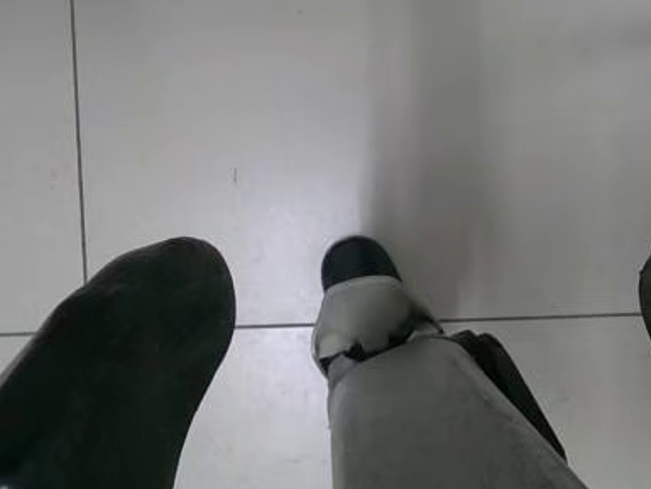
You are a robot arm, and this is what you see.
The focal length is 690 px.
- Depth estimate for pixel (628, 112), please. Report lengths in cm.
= 61.2
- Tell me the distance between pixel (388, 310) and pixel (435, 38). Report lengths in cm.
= 34.5
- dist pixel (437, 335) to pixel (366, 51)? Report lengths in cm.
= 35.7
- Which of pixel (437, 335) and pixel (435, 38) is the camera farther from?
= pixel (435, 38)
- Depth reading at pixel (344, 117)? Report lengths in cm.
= 62.2
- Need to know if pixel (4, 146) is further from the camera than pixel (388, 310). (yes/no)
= yes
